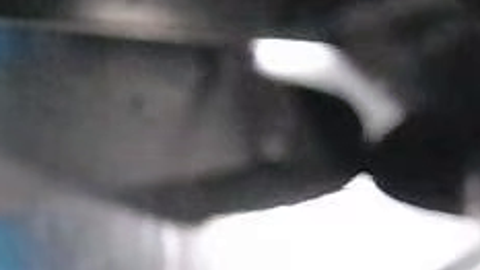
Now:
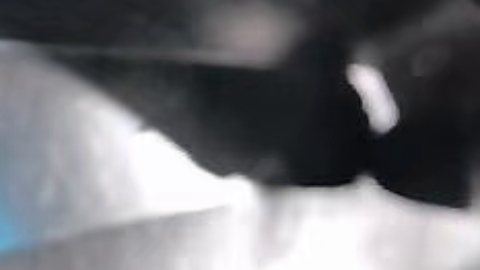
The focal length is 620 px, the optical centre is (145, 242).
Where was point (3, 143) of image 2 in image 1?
moved
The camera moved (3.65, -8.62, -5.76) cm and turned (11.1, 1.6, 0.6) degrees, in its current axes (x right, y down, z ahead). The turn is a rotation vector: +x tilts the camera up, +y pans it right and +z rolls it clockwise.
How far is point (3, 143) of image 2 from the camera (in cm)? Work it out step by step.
In image 1: it moved, so can't triangulate
Estimated depth ≈ 8.1 cm
